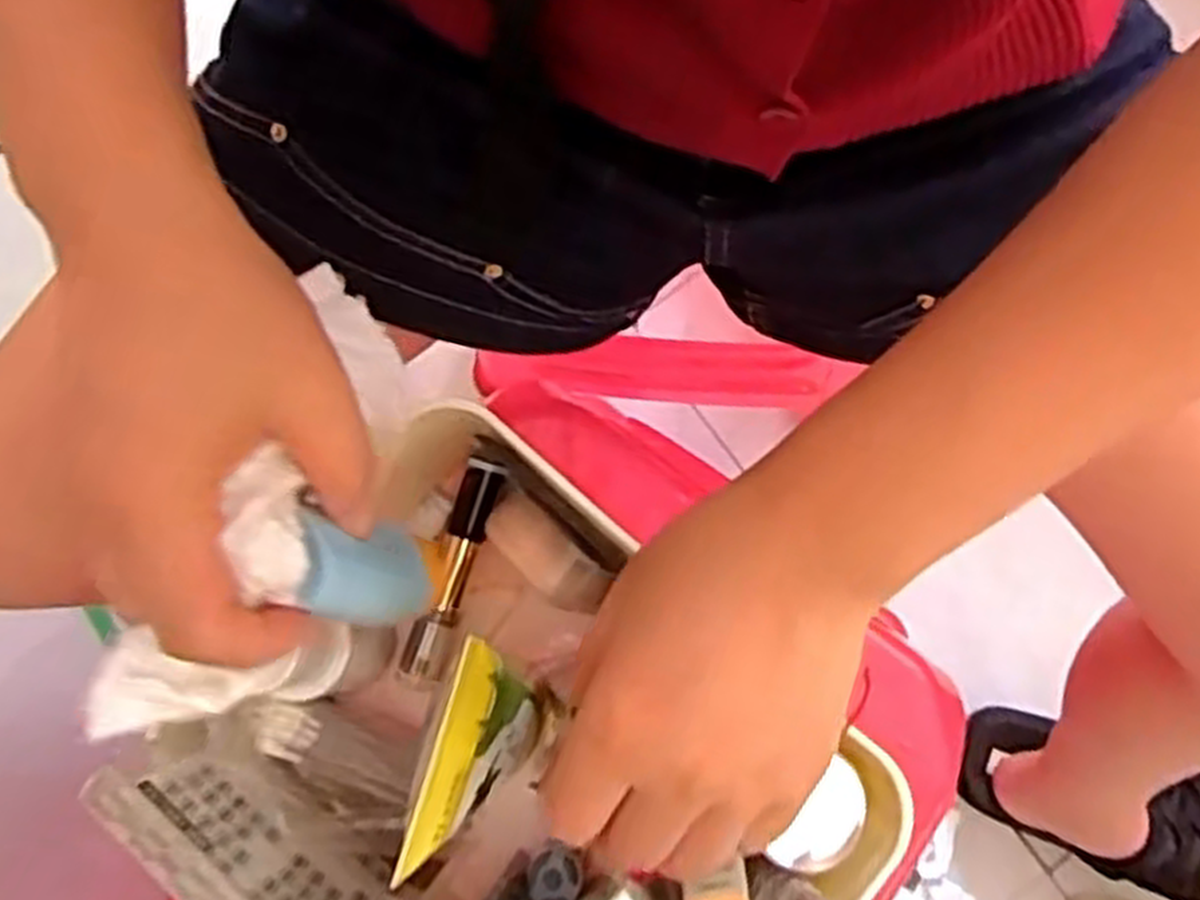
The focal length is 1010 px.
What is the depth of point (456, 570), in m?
0.440
